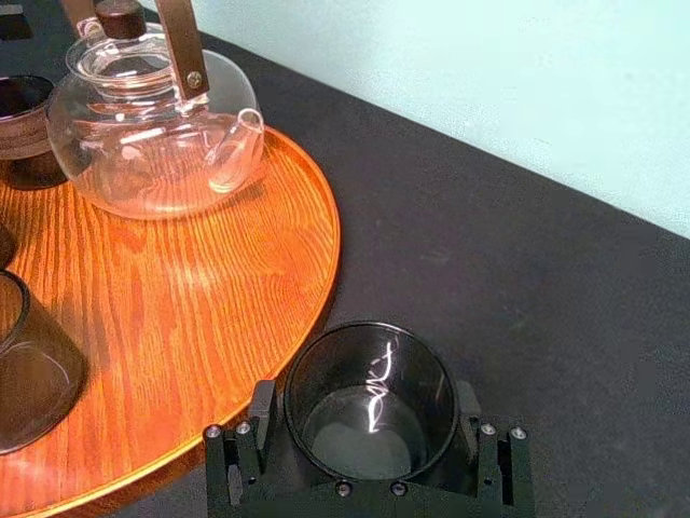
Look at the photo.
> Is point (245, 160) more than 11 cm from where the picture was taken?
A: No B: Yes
B
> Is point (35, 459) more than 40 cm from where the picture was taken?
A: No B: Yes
A
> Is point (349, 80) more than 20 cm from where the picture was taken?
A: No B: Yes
B
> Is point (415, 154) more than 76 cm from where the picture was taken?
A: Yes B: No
B
